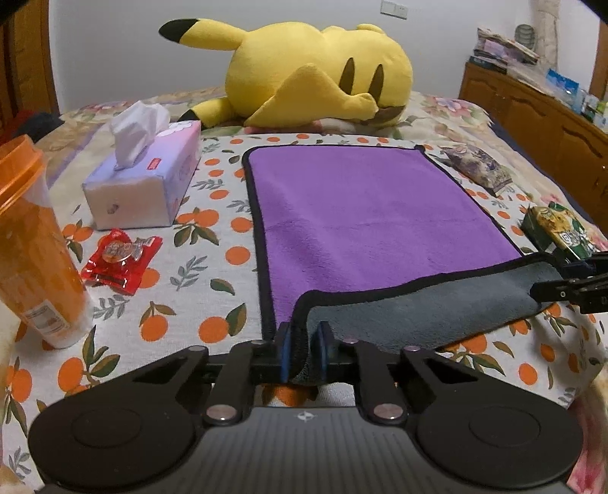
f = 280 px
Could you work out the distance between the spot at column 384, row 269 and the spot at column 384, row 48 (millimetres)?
It's about 496 millimetres.
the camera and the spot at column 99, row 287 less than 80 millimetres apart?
No
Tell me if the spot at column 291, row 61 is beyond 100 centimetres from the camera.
No
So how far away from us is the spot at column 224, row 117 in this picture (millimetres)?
The camera is 512 millimetres from the spot at column 224, row 117.
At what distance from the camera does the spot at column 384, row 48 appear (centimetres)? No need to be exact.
I'd estimate 44 centimetres.
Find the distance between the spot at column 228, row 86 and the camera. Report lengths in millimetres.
456 millimetres from the camera.
